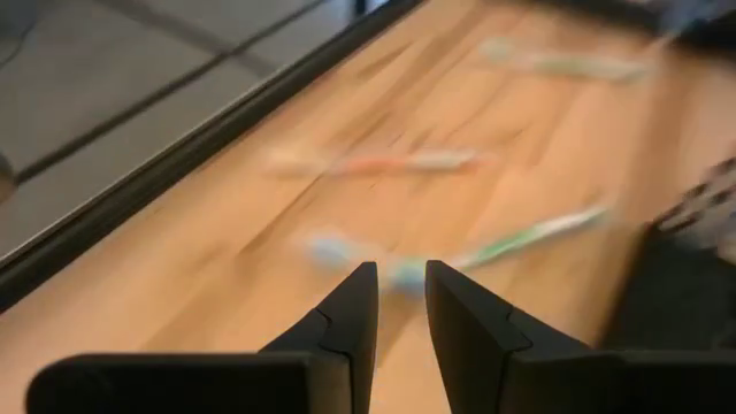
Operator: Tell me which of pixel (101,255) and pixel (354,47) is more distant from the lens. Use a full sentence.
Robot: Of pixel (101,255) and pixel (354,47), the camera is farther from pixel (354,47).
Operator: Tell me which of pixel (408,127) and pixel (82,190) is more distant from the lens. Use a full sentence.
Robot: Of pixel (408,127) and pixel (82,190), the camera is farther from pixel (82,190).
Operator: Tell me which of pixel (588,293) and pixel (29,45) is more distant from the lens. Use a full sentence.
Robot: Of pixel (588,293) and pixel (29,45), the camera is farther from pixel (29,45).
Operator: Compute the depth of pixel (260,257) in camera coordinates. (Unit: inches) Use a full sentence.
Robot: The distance between the lens and pixel (260,257) is 10.8 inches.
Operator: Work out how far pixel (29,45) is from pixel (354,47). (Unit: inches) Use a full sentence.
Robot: Pixel (29,45) and pixel (354,47) are 102.0 inches apart.
